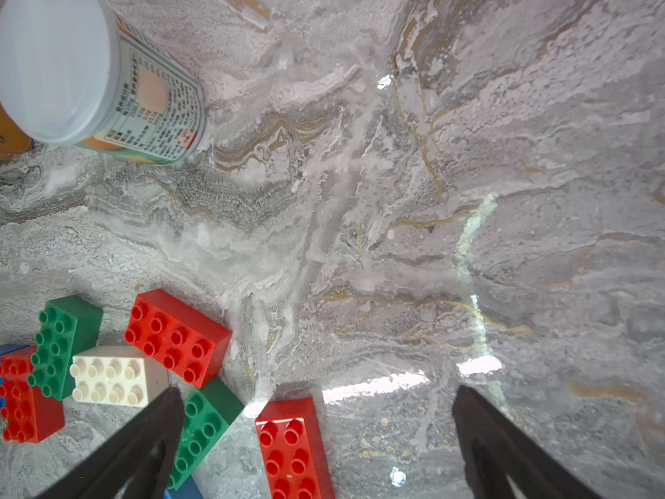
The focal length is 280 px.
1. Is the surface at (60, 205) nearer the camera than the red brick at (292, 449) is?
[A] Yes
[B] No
B
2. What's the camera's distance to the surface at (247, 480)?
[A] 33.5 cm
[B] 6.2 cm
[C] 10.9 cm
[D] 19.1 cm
D
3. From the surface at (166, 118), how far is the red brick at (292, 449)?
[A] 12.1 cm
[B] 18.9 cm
B
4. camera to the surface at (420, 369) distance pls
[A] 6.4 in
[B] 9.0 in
A
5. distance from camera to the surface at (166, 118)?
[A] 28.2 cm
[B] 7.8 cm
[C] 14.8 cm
C
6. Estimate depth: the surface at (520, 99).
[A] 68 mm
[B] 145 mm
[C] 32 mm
B
